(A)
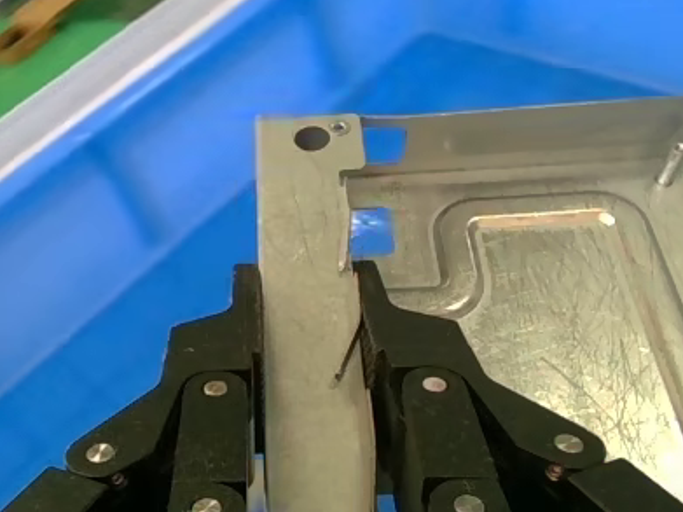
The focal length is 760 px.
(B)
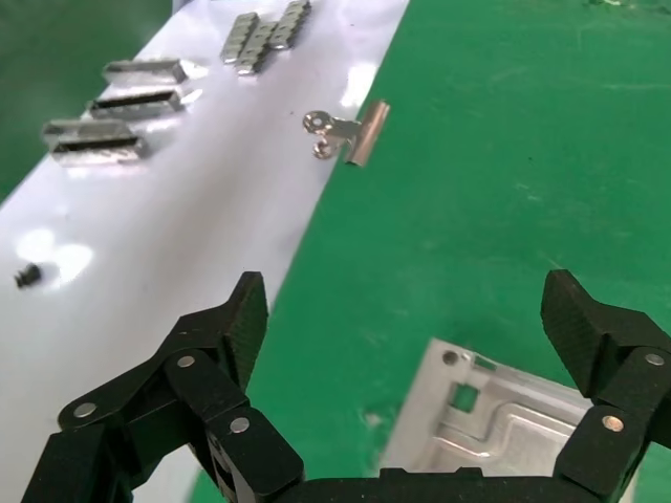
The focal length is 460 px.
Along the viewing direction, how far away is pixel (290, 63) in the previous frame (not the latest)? about 35.3 centimeters
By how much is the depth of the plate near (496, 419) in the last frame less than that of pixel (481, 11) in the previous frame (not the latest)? 16.6 centimeters
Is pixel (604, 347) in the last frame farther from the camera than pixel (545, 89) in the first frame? no
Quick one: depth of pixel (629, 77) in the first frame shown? about 36.0 centimeters
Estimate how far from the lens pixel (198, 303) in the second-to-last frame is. about 30.1 centimeters
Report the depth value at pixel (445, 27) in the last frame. about 42.2 centimeters
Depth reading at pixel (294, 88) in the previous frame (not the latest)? about 35.9 centimeters
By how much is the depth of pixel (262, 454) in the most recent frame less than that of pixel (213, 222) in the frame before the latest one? 25.0 centimeters
